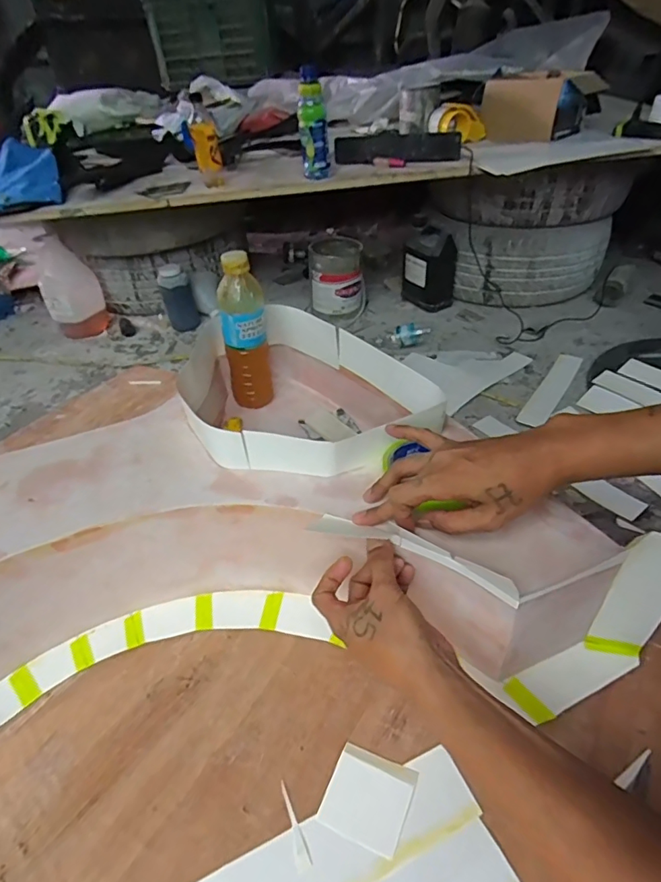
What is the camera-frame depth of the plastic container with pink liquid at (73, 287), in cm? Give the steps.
Edge pixels: (45, 236), (95, 336)
Actual size across the line of sight ≈ 34.3 cm
Size in the image = sqrt((95 - 45)^2 + (336 - 236)^2) = 112 px
Focal length ≈ 500 px
Distance from the camera = focal length * actual size / size in the image = 500 * 34.3 / 112 = 153.1 cm
